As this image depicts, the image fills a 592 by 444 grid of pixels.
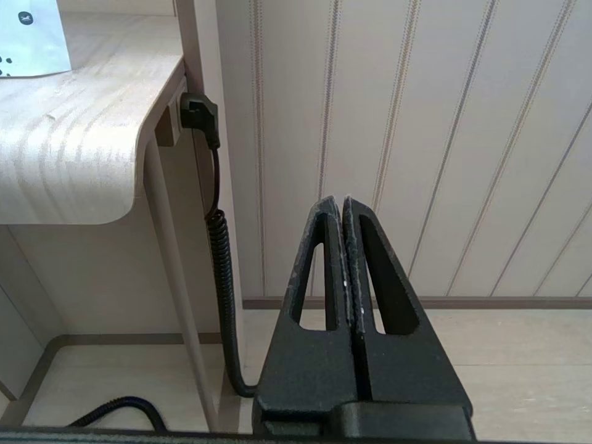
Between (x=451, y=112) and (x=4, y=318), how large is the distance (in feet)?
3.730

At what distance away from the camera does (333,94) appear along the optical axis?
2.532ft

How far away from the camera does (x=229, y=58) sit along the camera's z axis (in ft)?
2.364

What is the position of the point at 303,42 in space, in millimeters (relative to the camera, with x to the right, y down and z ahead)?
(13, -317, 698)

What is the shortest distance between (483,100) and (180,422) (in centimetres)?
103.7

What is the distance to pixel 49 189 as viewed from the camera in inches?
11.64

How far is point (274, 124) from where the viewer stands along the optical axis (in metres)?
0.819

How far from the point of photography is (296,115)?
2.639 ft

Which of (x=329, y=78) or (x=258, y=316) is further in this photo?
(x=258, y=316)

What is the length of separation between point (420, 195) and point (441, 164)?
0.103 m

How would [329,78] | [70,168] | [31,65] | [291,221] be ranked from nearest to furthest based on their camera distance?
[70,168] < [31,65] < [329,78] < [291,221]

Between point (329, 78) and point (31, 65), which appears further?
point (329, 78)

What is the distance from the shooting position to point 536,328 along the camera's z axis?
51.43 inches

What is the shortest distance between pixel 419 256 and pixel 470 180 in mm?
300

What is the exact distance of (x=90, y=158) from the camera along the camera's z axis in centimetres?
28.3

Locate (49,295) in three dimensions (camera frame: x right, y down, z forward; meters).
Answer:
(-0.646, 0.193, 1.044)

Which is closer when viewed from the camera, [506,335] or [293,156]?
[293,156]

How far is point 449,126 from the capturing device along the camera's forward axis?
2.675ft

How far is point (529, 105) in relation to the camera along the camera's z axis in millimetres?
769

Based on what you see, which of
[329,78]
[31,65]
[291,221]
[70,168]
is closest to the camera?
[70,168]

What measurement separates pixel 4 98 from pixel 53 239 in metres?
0.632

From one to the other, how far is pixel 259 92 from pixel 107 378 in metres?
0.897

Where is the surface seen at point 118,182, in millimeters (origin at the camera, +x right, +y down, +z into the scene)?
(-127, -28, 287)
